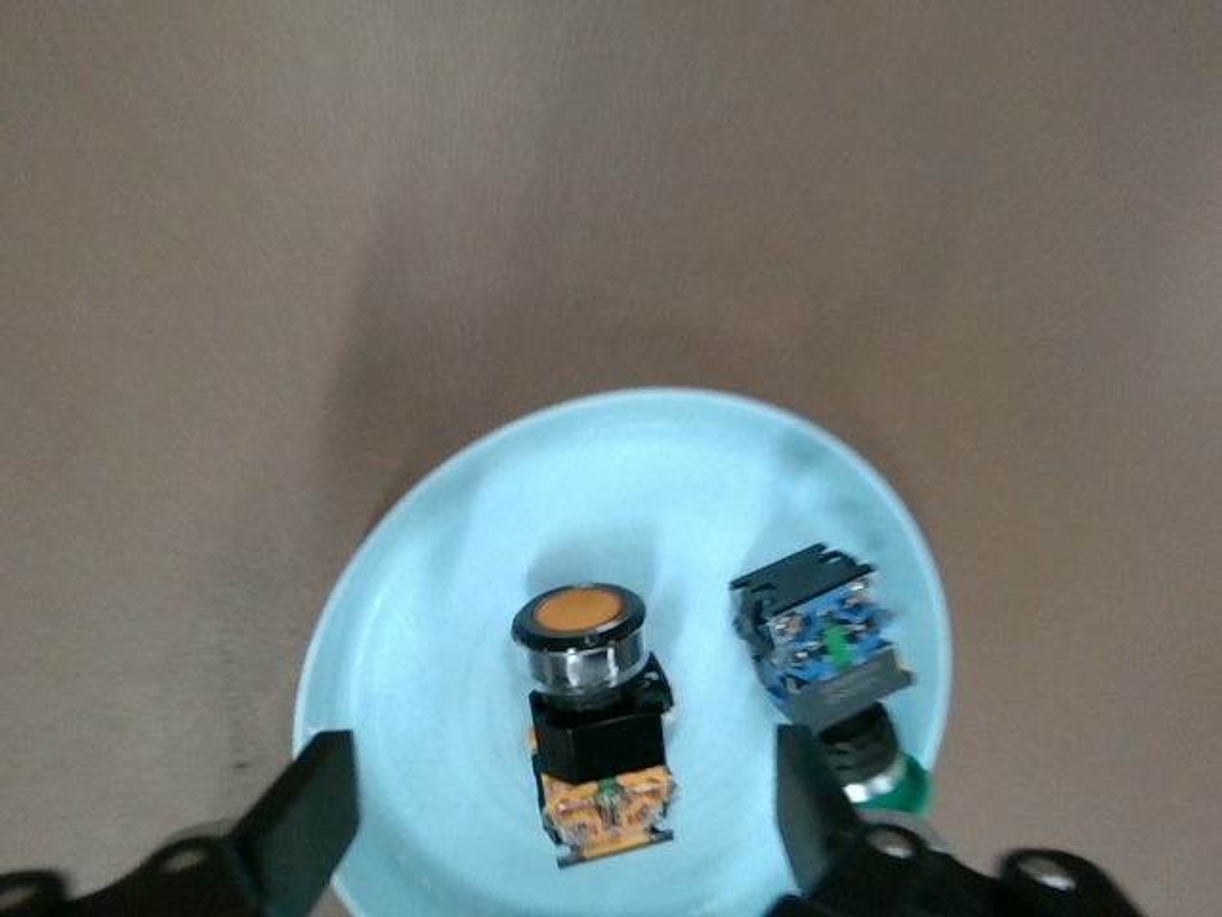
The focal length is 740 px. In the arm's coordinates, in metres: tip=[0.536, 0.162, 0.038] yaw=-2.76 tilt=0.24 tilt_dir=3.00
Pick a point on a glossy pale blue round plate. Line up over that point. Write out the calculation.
Glossy pale blue round plate: pixel (478, 572)
Going straight down, the gripper lands at: (559, 703)
Gap right in the image ≈ -0.018 m
Gap up in the image ≈ 0.025 m
Image right, in the arm's axes = (cos(yaw), sin(yaw)) = (cos(-2.76), sin(-2.76)) = (-0.928, -0.372)
Image up, in the arm's axes = (-sin(yaw), cos(yaw)) = (0.372, -0.928)
Move = gap right × image right + gap up × image up = -0.018 × (-0.928, -0.372) + 0.025 × (0.372, -0.928) = (0.026, -0.017) m
New position = tip + move = (0.536, 0.162) + (0.026, -0.017) = (0.562, 0.145) m
Distance to move = √(0.026² + (-0.017)²) = 0.031 m
Lined up before the move (within 0.02 m)? 0.031 ≥ 0.02, so no
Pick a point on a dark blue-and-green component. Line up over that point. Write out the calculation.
Dark blue-and-green component: pixel (827, 642)
Going straight down, the gripper lands at: (559, 703)
Gap right in the image ≈ 0.073 m
Gap up in the image ≈ 0.006 m
Image right, in the arm's axes = (cos(yaw), sin(yaw)) = (cos(-2.76), sin(-2.76)) = (-0.928, -0.372)
Image up, in the arm's axes = (-sin(yaw), cos(yaw)) = (0.372, -0.928)
Move = gap right × image right + gap up × image up = 0.073 × (-0.928, -0.372) + 0.006 × (0.372, -0.928) = (-0.066, -0.033) m
New position = tip + move = (0.536, 0.162) + (-0.066, -0.033) = (0.470, 0.129) m
Distance to move = √((-0.066)² + (-0.033)²) = 0.074 m
Lined up before the move (within 0.02 m)? 0.074 ≥ 0.02, so no
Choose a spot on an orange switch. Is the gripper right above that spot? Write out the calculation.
Orange switch: pixel (587, 719)
Going straight down, the gripper lands at: (559, 703)
Gap right in the image ≈ 0.006 m
Gap up in the image ≈ -0.004 m
Image right, in the arm's axes = (cos(yaw), sin(yaw)) = (cos(-2.76), sin(-2.76)) = (-0.928, -0.372)
Image up, in the arm's axes = (-sin(yaw), cos(yaw)) = (0.372, -0.928)
Move = gap right × image right + gap up × image up = 0.006 × (-0.928, -0.372) + (-0.004) × (0.372, -0.928) = (-0.007, 0.001) m
New position = tip + move = (0.536, 0.162) + (-0.007, 0.001) = (0.529, 0.163) m
Distance to move = √((-0.007)² + 0.001²) = 0.007 m
Lined up (within 0.02 m)? 0.007 < 0.02, so yes
